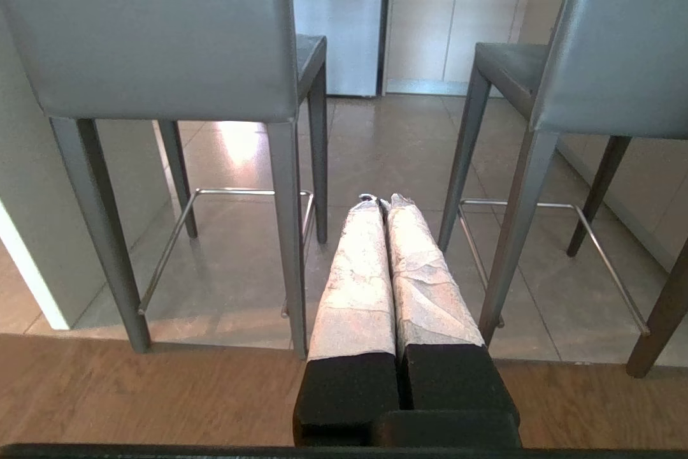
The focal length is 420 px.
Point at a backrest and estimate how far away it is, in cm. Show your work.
Location: (144, 59)
Opposite edges: (23, 60), (295, 60)
Span in the image = 295 − 23 = 272 px
Real span ≈ 37.3 cm
Distance = focal length × real span ÷ span in the image = 420 × 37.3 ÷ 272 = 57.6 cm
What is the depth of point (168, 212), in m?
1.387
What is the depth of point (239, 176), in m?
1.602
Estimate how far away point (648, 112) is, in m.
0.594
